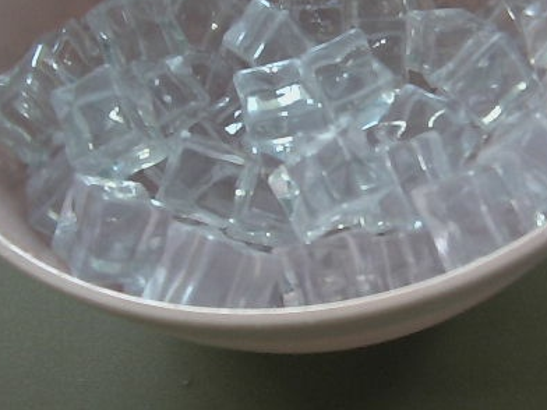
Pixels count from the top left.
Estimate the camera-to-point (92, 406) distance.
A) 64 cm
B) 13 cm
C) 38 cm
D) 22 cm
D
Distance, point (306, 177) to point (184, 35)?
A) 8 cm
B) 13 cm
A
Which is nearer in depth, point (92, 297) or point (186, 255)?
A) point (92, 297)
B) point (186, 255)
A
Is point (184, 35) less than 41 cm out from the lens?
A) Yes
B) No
A
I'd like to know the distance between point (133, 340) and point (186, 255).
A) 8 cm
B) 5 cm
A
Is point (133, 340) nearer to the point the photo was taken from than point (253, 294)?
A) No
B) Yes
A
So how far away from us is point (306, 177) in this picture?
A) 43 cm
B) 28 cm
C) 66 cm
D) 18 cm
D
